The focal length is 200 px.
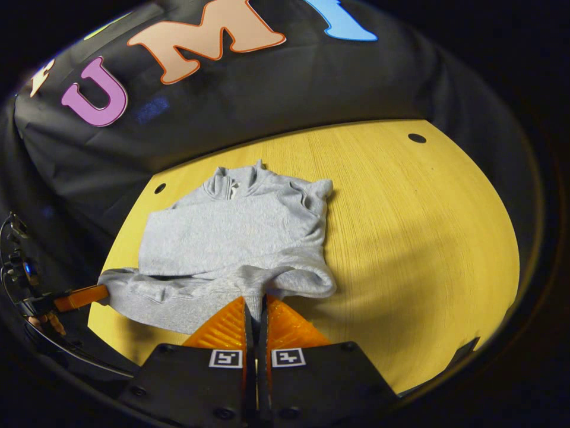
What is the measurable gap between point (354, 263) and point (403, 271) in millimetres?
82

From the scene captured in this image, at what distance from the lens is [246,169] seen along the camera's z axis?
47.4cm

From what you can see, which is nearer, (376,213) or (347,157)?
(376,213)

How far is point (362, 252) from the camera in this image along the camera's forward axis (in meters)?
0.274

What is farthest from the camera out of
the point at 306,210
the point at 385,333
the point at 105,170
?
the point at 105,170

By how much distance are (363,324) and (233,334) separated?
8.10 inches

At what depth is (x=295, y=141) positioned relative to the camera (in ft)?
1.711

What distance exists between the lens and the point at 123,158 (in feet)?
1.438

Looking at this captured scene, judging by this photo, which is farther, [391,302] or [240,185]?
[240,185]

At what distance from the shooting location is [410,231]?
27.0cm

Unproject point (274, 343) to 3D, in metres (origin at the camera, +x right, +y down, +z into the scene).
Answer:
(-0.002, 0.076, 0.078)

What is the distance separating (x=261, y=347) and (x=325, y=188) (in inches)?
11.37

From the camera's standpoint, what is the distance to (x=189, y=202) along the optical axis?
17.26 inches

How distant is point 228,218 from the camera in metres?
0.355

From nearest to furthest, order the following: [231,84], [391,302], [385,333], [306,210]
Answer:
1. [385,333]
2. [391,302]
3. [306,210]
4. [231,84]

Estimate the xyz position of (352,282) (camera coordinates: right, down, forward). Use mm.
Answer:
(102, 109, 249)

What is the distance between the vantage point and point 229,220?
35.1cm

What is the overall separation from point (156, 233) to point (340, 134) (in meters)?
0.573

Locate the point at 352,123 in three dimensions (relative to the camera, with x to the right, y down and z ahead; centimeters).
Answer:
(22.6, -32.1, 51.5)

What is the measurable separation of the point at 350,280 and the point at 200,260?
0.251 meters

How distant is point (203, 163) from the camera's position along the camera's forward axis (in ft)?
1.935

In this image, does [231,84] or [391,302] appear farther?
[231,84]

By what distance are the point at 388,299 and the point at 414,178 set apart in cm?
27.7
